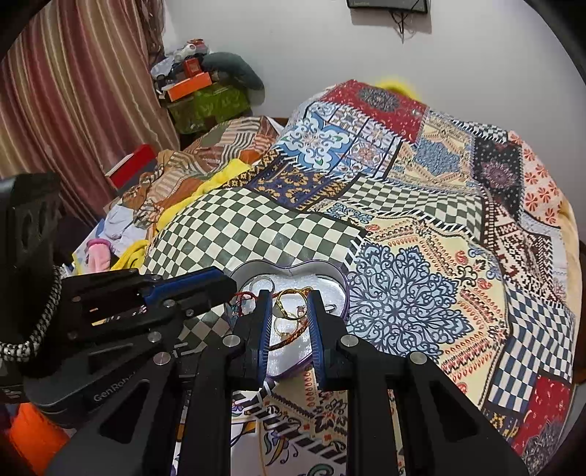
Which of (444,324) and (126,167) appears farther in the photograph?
(126,167)

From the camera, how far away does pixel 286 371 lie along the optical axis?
5.40 inches

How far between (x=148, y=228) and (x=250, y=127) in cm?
58.2

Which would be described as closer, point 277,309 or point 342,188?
point 277,309

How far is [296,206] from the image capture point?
275mm

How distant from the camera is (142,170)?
92.0 cm

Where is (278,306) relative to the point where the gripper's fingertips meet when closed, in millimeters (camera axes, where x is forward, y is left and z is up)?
(49, 7, -15)

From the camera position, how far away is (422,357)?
63 mm

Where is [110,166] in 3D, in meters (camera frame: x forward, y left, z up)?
(1.183, 1.235, 0.539)

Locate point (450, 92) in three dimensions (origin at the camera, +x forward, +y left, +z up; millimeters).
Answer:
(728, -840, 761)

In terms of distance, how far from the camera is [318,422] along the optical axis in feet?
0.37

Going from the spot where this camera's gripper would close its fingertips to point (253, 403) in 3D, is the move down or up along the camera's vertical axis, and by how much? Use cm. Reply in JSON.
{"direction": "down", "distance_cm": 9.1}

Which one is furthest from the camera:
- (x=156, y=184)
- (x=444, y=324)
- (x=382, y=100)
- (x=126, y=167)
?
(x=126, y=167)

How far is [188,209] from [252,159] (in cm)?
56.1

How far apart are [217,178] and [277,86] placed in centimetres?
120.4

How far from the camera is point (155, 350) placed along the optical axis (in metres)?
0.08

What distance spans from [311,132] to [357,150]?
0.09 meters

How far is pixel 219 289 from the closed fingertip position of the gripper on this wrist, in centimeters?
4.5

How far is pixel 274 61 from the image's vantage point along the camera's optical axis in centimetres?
111.4

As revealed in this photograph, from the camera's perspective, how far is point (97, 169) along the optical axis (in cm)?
108.9

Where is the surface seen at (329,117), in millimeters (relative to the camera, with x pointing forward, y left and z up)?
(411, -91, 256)

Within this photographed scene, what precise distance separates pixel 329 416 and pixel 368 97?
0.61 m

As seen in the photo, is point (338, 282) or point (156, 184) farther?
point (156, 184)

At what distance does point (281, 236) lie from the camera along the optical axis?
0.23 meters

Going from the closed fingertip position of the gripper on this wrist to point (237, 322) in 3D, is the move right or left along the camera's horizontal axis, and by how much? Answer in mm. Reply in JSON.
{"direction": "left", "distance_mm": 22}

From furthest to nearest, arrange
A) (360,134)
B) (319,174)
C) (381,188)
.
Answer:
(360,134) > (319,174) > (381,188)
